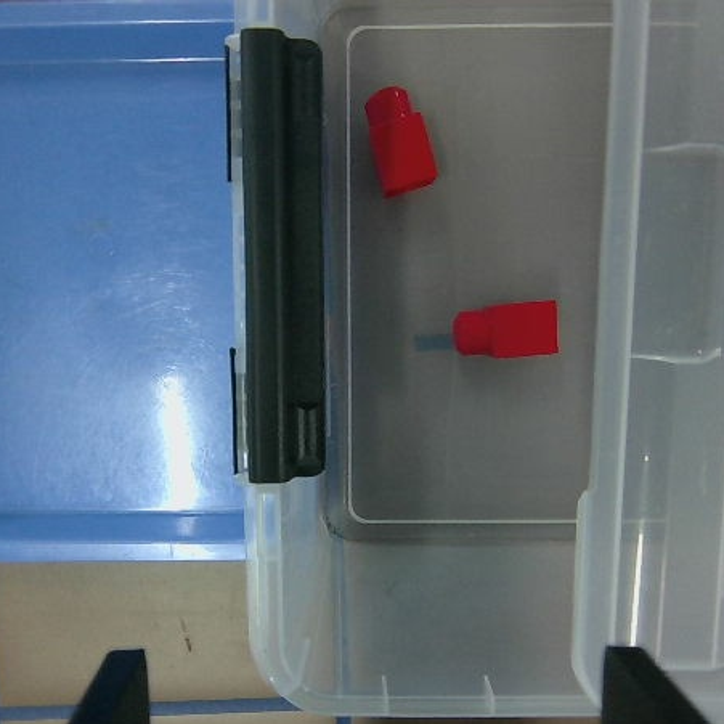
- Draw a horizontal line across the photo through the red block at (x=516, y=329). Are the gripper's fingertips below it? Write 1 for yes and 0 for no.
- 1.
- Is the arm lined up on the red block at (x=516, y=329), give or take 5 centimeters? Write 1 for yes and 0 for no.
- 0
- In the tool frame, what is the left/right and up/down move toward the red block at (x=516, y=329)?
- Go 10.0 centimeters to the right and 6.3 centimeters up.
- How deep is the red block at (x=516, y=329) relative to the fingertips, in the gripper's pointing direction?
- Around 27.7 centimeters to go.
